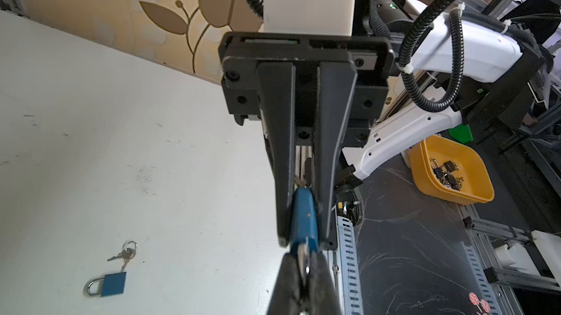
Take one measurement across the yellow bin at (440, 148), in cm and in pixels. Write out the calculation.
Physical size ≈ 25.1 cm
Edge pixels: (409, 158), (490, 182)
Apparent size = √((490 − 409)² + (182 − 158)²) = 84 px
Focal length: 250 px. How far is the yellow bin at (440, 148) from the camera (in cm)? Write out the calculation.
Distance = focal length × physical size ÷ apparent size = 250 × 25.1 ÷ 84 = 74.7 cm
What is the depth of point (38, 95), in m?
0.458
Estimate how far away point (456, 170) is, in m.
0.796
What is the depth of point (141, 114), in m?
0.519
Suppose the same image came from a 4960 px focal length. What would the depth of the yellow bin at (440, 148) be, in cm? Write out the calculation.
Distance = focal length × physical size ÷ apparent size = 4960 × 25.1 ÷ 84 = 1482.1 cm
